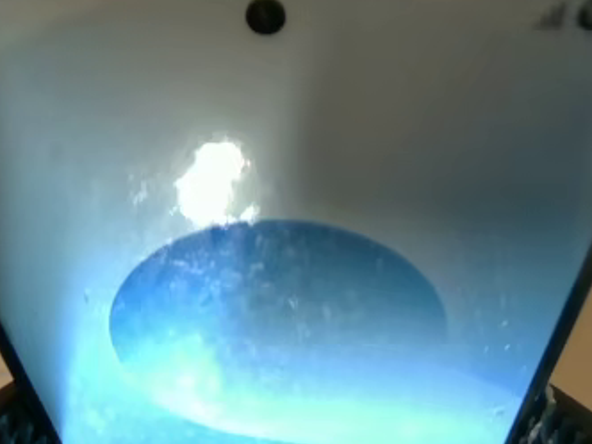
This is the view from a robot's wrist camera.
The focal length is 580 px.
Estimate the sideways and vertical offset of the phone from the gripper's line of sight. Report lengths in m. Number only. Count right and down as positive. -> [-0.001, -0.051]
